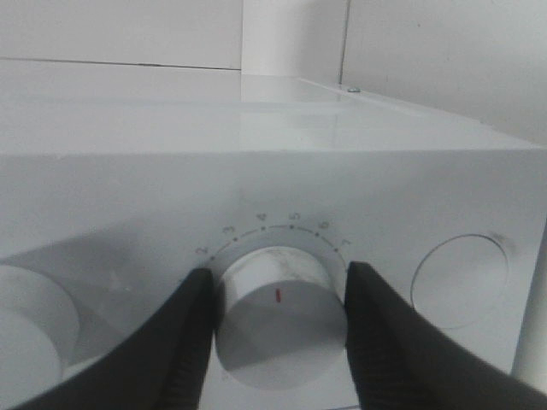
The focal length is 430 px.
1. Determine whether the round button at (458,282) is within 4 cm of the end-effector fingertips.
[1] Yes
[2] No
2
